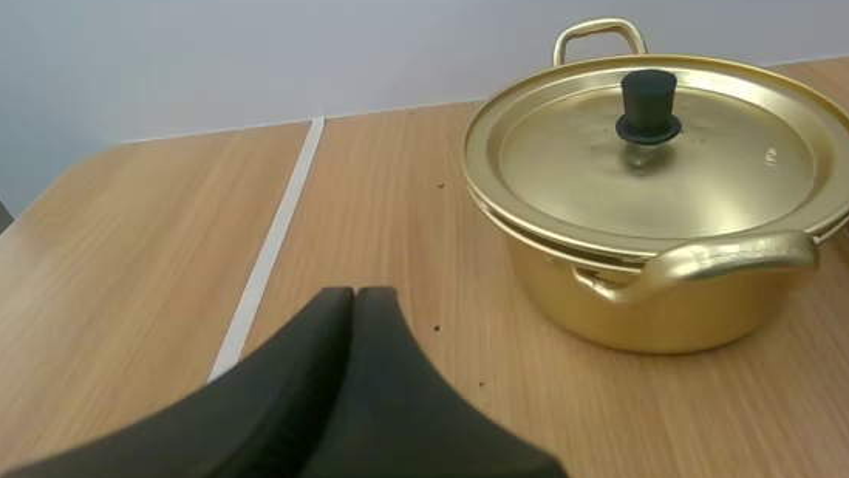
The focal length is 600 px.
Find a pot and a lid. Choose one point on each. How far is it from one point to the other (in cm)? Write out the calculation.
Pot: at (667, 192), depth ≈ 23.8 cm
Lid: at (631, 157), depth ≈ 25.7 cm
Gap across the image ≈ 1.7 cm
Depth gap = 25.7 - 23.8 = 1.9 cm
Total distance = √(gap across the image² + depth gap²) = √(1.7² + 1.9²) = 2.5 cm
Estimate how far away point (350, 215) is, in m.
0.386
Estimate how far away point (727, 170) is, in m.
0.242
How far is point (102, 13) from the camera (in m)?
0.467
